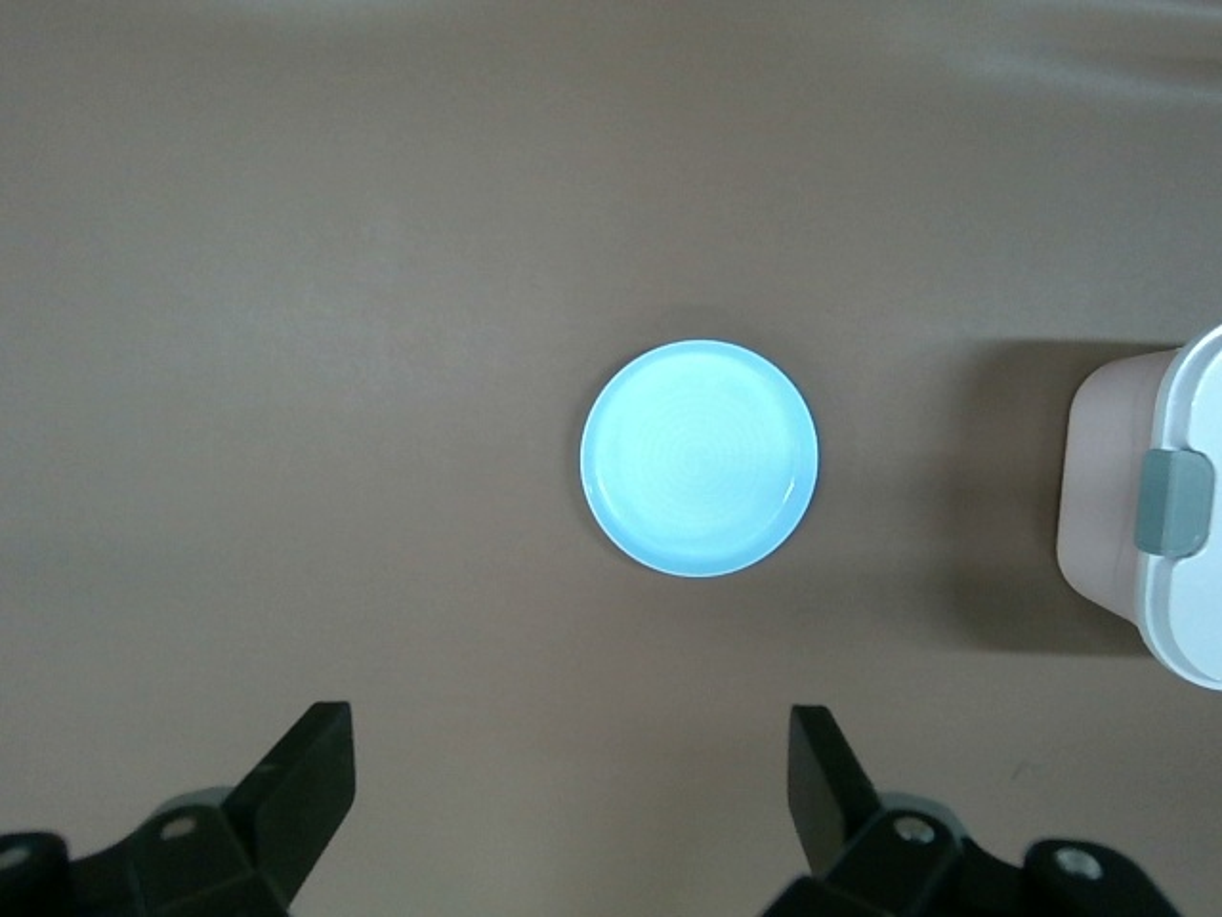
How wide should I open the fingers to get around the blue plate? Around 18.7 centimeters
Camera distance of the white lidded box? Around 44.8 centimeters
Give me the range from the camera to the blue plate. Around 59.3 centimeters
